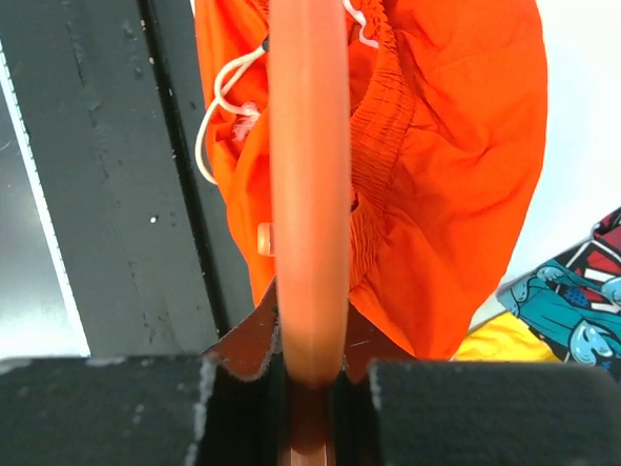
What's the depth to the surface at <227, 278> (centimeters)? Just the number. 36.1
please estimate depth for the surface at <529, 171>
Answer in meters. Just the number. 0.275
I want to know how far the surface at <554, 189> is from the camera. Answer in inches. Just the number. 13.1
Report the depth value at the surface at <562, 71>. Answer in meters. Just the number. 0.319
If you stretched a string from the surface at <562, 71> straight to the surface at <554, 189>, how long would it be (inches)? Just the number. 3.7
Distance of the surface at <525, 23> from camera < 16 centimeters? No
